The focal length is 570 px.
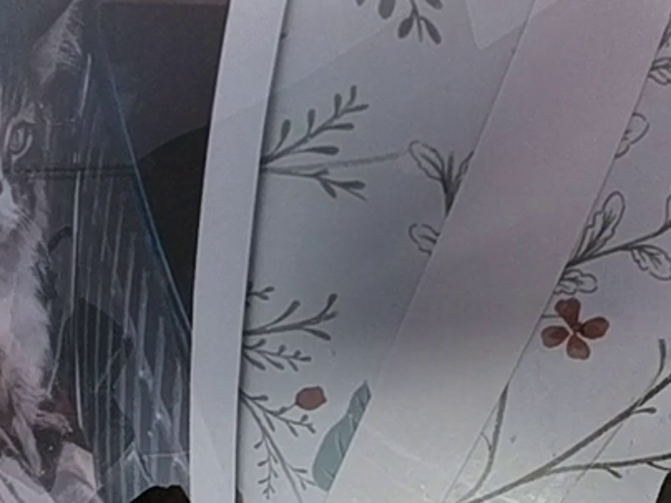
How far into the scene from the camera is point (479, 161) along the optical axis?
10.5 cm

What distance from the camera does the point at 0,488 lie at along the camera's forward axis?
0.218m

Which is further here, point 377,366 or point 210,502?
point 210,502

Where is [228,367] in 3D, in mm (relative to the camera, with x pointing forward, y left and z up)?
(139, 27, -29)

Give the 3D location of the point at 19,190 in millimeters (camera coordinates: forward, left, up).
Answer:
(175, 110, 20)

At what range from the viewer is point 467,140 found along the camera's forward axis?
105 mm

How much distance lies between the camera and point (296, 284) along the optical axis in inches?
4.99

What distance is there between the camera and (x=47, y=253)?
17.0cm

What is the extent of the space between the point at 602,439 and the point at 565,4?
86 mm

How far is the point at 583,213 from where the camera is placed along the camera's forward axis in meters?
0.097

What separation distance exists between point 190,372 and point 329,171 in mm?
67

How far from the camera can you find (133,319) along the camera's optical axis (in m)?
0.153

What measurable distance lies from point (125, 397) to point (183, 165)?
0.073 meters

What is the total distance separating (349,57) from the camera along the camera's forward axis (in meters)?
0.114

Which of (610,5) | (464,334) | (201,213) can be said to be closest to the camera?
(610,5)

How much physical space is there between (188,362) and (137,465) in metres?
0.047

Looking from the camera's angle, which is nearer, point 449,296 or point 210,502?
point 449,296

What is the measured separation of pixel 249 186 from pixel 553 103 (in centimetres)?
6.9

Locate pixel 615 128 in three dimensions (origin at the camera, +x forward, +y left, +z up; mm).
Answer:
(92, -50, 22)

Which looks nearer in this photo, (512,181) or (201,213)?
(512,181)

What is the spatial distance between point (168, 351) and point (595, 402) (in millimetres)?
107

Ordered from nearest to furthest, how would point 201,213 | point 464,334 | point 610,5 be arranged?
1. point 610,5
2. point 464,334
3. point 201,213

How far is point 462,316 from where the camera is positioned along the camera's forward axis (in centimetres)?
11.0
